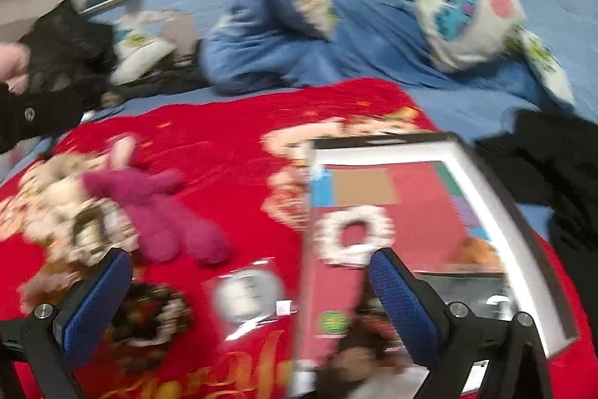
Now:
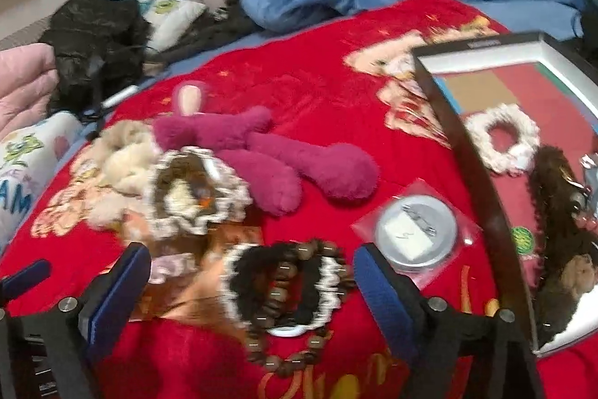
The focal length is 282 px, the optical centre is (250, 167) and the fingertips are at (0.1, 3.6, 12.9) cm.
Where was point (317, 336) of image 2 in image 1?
[158, 350]
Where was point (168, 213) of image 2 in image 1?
[79, 244]
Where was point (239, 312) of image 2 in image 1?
[110, 322]
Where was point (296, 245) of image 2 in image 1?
[157, 286]
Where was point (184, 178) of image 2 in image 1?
[97, 220]
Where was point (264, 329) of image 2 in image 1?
[124, 337]
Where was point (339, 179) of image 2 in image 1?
[200, 246]
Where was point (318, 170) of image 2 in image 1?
[189, 236]
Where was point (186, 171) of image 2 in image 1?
[95, 217]
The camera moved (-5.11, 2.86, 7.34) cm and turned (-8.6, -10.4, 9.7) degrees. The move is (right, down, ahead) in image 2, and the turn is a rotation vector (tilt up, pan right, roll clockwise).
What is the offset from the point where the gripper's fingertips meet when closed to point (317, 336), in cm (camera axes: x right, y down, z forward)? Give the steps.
Same point in image 1: (158, 350)
Lens distortion: too large to triangulate
Depth: about 13.0 cm
Right of the camera: about 3.6 cm
Down from the camera: about 9.1 cm
Offset = (right, down, depth) - fingertips = (3.6, 9.1, 13.0) - (0.1, 3.6, 12.9) = (3.5, 5.5, 0.1) cm
Would closing now pinch that exact spot? no
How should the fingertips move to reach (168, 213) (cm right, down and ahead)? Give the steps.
Same point in image 1: (79, 244)
Lens distortion: too large to triangulate
Depth: about 18.6 cm
Right of the camera: about -5.6 cm
Down from the camera: about 3.1 cm
Offset = (right, down, depth) - fingertips = (-5.6, 3.1, 18.6) - (0.1, 3.6, 12.9) = (-5.7, -0.5, 5.7) cm
Would closing now pinch that exact spot? no
